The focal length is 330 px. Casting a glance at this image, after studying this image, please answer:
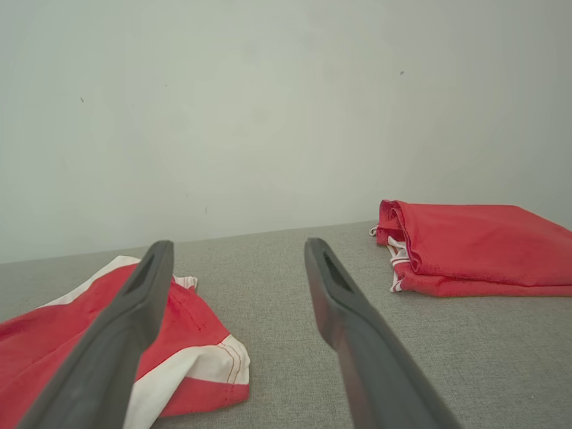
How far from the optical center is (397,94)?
0.607 metres

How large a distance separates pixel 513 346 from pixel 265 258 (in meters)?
0.260

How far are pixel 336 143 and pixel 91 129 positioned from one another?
465 millimetres

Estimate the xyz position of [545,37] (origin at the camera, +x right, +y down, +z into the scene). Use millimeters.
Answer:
(428, -292, 588)

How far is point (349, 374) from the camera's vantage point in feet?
0.240

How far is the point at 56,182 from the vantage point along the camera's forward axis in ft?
2.063

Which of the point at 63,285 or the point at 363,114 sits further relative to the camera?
the point at 363,114

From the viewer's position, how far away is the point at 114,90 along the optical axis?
0.582m

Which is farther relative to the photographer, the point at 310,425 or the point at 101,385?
the point at 310,425

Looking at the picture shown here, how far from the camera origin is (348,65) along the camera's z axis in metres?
0.590

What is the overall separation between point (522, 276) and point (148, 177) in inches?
23.60

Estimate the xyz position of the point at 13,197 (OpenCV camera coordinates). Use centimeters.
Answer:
(-58.0, -3.9, 63.5)

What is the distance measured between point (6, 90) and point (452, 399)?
2.688 ft

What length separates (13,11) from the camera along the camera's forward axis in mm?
537

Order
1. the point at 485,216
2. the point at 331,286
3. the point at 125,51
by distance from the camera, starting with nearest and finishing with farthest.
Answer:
the point at 331,286 < the point at 485,216 < the point at 125,51

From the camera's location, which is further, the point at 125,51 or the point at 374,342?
the point at 125,51

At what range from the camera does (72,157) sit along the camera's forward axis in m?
0.615

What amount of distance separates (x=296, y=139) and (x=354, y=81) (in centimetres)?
13.5

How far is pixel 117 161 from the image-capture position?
0.621 m

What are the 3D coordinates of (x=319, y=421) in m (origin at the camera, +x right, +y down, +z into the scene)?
(0.023, 0.138, 0.211)

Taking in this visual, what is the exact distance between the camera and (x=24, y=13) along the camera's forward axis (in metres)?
0.540

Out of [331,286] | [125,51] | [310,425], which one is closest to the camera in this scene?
[331,286]
